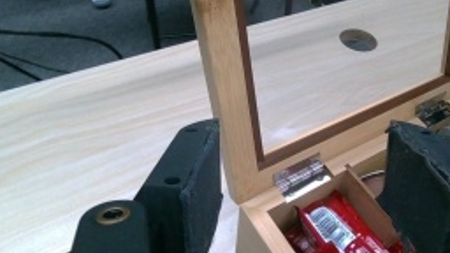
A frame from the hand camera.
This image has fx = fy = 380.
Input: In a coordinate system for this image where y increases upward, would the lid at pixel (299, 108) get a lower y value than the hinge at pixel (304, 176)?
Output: No.
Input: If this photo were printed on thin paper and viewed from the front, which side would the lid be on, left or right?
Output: Right.
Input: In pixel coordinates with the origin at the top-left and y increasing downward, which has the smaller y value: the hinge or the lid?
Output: The lid.
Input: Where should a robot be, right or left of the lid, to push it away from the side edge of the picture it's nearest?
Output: Right.
